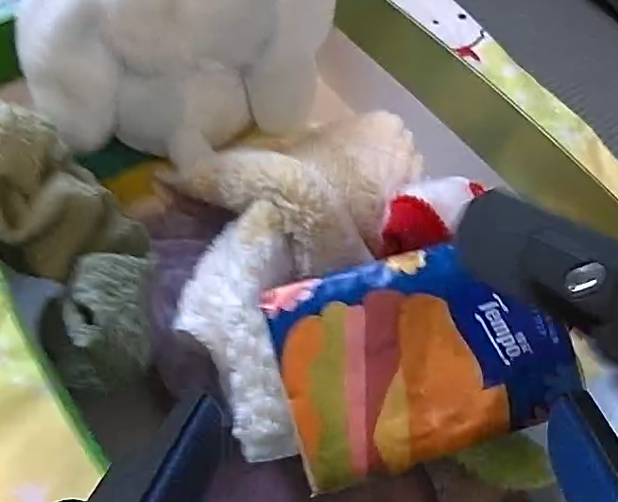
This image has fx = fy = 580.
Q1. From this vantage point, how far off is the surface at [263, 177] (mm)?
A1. Approx. 168 mm.

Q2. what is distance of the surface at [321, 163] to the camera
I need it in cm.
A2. Approx. 18.5 cm.

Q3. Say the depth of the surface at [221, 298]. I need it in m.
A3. Approx. 0.156 m.

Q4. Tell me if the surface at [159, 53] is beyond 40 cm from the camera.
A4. No.

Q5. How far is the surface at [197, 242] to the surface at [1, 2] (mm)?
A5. Approx. 244 mm.

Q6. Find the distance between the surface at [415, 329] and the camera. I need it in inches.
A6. Approx. 5.2 in.

